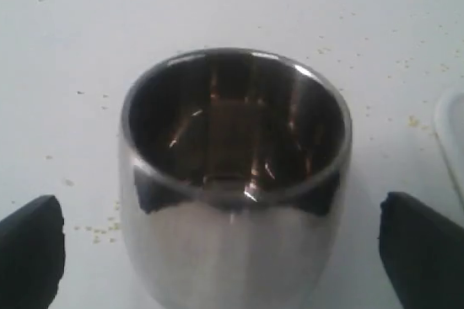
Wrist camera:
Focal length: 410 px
**Is the white tray seen at (462, 108) left or right of the gripper, and by how much? (Unit: cm) No need to be exact.**
right: 13

**Find: distance between gripper tips and the cup seen at (235, 101). (Unit: cm) No need to be exact. Number only.**
7

**Tool tip moves 19 cm along its heading. Still short of the white tray seen at (462, 108) afterwards?**
no

